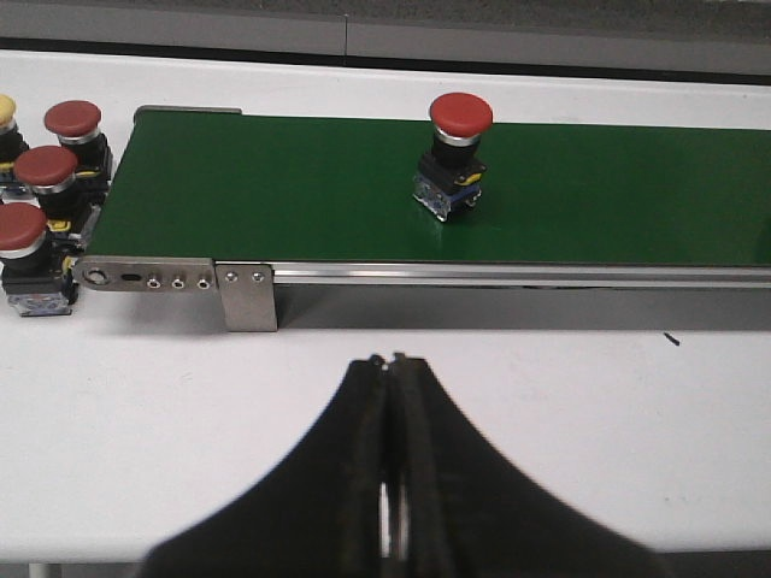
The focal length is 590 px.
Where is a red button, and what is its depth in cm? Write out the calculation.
Pixel: (461, 114)
Opposite edges: (430, 114), (492, 114)
Span in the image = 492 - 430 = 62 px
Real span ≈ 3.6 cm
Distance from the camera = focal length * real span / span in the image = 590 * 3.6 / 62 = 34.3 cm
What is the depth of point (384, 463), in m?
0.099
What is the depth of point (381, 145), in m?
0.439
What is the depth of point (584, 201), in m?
0.413
